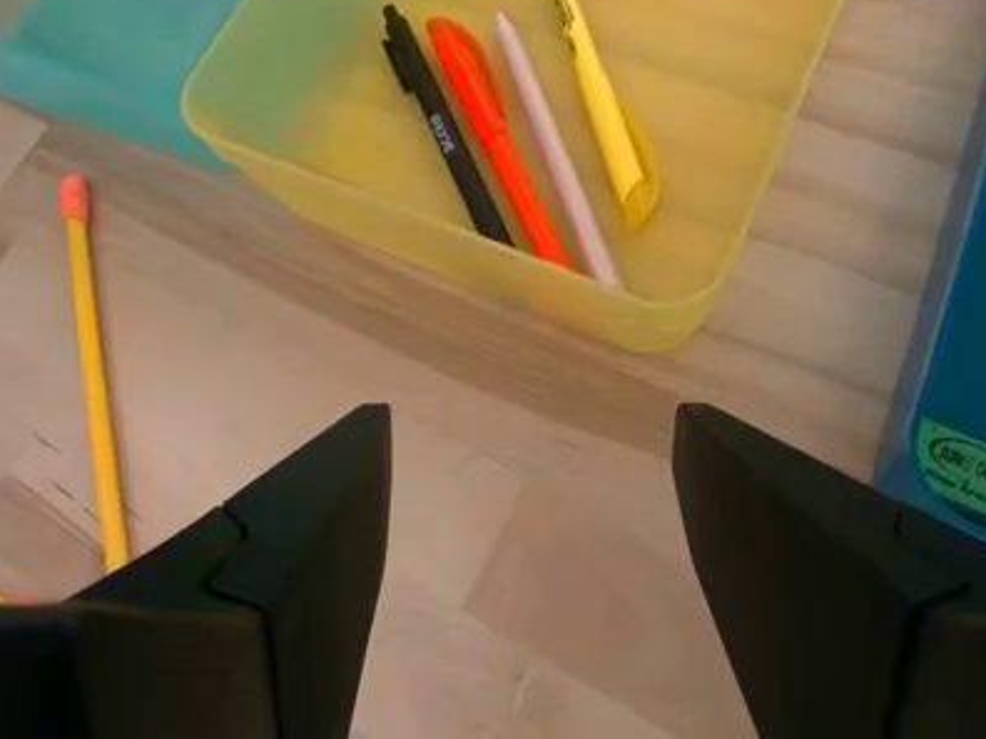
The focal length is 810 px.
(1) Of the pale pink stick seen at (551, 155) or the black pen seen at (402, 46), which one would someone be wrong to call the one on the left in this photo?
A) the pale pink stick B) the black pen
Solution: A) the pale pink stick
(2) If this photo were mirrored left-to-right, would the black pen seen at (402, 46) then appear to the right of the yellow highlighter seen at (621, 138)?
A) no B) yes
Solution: B) yes
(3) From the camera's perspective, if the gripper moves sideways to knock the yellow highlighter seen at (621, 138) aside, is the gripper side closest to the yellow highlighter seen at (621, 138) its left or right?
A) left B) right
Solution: B) right
